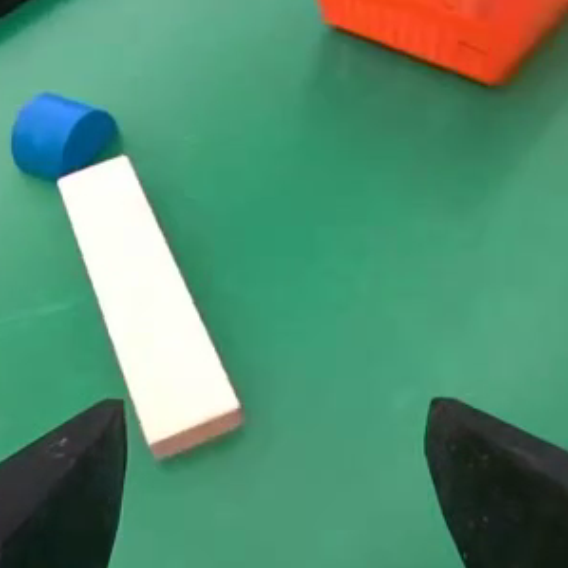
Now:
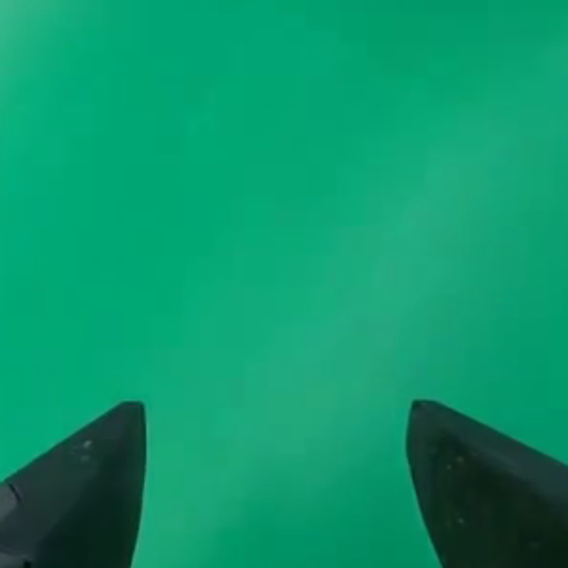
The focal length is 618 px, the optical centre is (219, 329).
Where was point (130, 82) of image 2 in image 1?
[347, 329]
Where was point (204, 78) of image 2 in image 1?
[432, 352]
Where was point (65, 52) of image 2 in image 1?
[281, 272]
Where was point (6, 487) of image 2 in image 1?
on the gripper
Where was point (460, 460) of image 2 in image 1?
on the gripper
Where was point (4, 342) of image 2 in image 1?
out of view
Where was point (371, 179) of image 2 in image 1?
out of view
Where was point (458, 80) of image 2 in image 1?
out of view
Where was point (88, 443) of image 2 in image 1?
on the gripper
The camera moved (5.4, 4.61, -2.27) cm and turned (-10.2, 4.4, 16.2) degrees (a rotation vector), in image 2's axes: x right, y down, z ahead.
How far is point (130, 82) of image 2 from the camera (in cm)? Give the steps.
In image 1: (347, 329)
Lens distortion: small
Without the rotation = (347, 329) rotated by (10.2, -4.4, -16.2) degrees = (280, 190)
Shift in x = 280 - 130 = 150 px
Pixels from centre = 280 - 219 = 61 px
Depth = (focal length * move right - pixels from centre * move ahead) / shift = (618 * 5.4 - 61 * (-2.27)) / 150 = (3337.2 - (-138.47)) / 150 = 3475.67 / 150 = 23.2 cm
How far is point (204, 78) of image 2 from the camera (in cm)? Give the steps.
In image 1: (432, 352)
Lens distortion: small
Without the rotation = (432, 352) rotated by (10.2, -4.4, -16.2) degrees = (366, 190)
Shift in x = 366 - 204 = 162 px
Pixels from centre = 366 - 219 = 147 px
Depth = (focal length * move right - pixels from centre * move ahead) / shift = (618 * 5.4 - 147 * (-2.27)) / 162 = (3337.2 - (-333.69)) / 162 = 3670.89 / 162 = 22.7 cm
